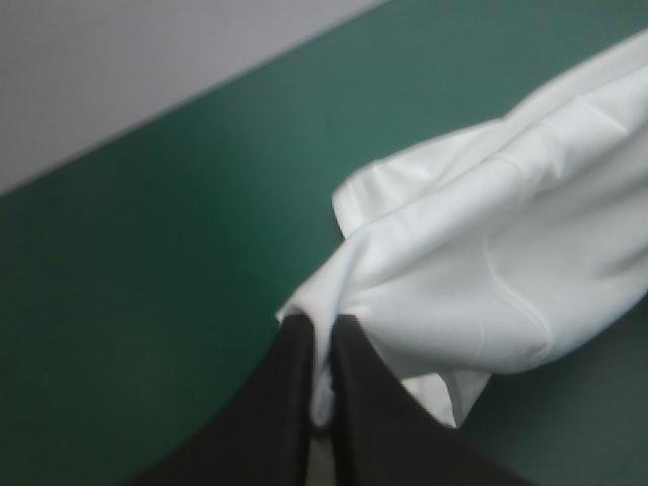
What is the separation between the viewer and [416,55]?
534 mm

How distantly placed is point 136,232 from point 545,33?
45.4 centimetres

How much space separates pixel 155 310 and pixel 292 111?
0.802 feet

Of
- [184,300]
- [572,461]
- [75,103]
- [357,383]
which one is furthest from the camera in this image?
[75,103]

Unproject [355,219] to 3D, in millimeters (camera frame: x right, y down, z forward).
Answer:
(32, 1, 439)

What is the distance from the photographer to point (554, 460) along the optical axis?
1.072ft

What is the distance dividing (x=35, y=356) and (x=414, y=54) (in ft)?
1.55

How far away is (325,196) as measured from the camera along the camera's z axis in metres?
0.47

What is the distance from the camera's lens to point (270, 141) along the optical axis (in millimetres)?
522

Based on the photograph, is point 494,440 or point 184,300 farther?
point 184,300

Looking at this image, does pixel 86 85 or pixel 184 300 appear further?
pixel 86 85

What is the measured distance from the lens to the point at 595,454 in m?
0.32

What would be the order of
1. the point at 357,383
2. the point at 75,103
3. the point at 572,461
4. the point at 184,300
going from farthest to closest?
the point at 75,103 > the point at 184,300 > the point at 572,461 > the point at 357,383

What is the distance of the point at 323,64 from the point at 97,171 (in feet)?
0.91

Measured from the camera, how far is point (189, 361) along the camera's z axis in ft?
1.38

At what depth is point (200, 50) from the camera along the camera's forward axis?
62.2 centimetres

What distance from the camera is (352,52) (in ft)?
1.84

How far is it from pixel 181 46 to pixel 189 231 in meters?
0.28

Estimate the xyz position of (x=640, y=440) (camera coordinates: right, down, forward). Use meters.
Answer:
(0.204, 0.142, 0.321)

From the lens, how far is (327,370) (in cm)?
11.0

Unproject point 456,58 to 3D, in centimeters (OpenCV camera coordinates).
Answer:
(14.0, -16.5, 51.9)

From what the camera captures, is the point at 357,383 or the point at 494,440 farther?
the point at 494,440

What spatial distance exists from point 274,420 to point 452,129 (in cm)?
43.5
